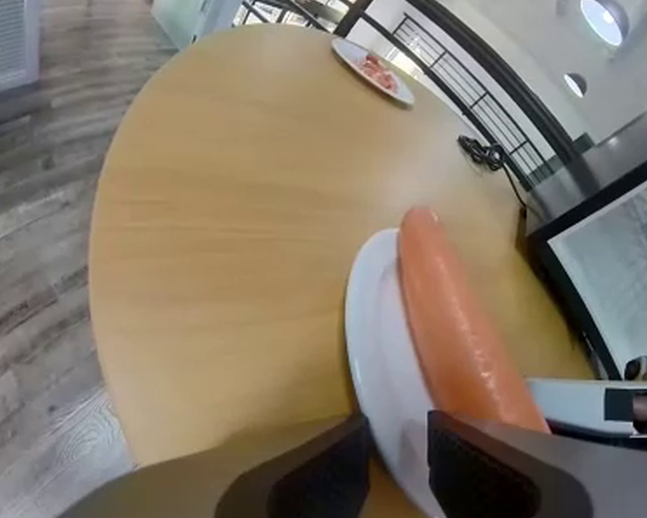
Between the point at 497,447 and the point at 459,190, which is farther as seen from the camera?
the point at 459,190

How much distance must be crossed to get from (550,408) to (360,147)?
0.794 ft

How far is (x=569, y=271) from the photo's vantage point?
26.2cm

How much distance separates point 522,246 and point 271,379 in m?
0.407

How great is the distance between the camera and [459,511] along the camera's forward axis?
5.7 cm

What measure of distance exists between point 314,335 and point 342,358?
1.7 centimetres

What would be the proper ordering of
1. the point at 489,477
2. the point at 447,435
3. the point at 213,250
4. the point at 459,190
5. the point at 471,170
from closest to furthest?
the point at 489,477, the point at 447,435, the point at 213,250, the point at 459,190, the point at 471,170

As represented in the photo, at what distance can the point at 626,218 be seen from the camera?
0.296m

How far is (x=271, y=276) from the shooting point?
4.91 inches

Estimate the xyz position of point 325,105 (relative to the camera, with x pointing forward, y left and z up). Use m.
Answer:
(0.235, 0.004, 0.142)

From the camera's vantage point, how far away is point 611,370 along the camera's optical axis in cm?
23.6

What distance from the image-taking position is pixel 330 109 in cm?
23.7

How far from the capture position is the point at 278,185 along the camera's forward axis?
0.156 metres

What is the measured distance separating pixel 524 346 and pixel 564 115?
588.7 centimetres

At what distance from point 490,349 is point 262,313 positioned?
4.21 inches

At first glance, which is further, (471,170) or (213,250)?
(471,170)

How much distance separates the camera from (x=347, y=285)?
0.141 meters

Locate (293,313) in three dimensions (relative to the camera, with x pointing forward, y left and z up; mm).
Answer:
(120, 14, -24)

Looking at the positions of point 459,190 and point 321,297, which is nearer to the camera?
point 321,297

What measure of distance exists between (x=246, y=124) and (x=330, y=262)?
0.109 m

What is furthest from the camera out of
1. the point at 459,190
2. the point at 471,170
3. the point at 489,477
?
the point at 471,170

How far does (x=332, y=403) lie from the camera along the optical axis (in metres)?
0.103

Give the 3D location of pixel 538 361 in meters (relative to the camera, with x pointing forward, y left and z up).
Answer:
(0.193, -0.208, -0.102)
